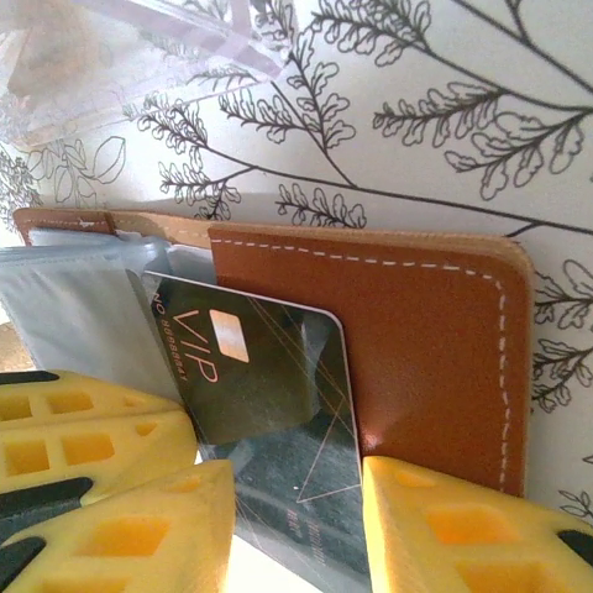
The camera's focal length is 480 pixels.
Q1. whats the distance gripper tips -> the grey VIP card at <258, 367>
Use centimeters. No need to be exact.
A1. 2

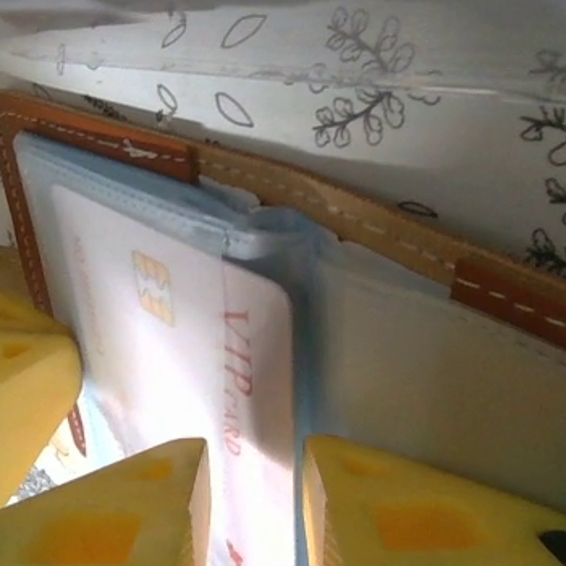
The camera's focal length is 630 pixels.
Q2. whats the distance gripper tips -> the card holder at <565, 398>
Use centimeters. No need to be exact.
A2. 4

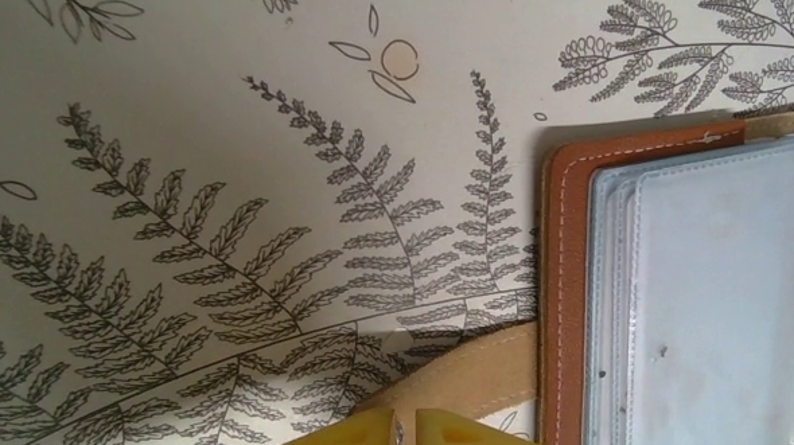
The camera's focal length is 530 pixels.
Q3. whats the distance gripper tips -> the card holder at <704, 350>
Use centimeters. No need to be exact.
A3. 9

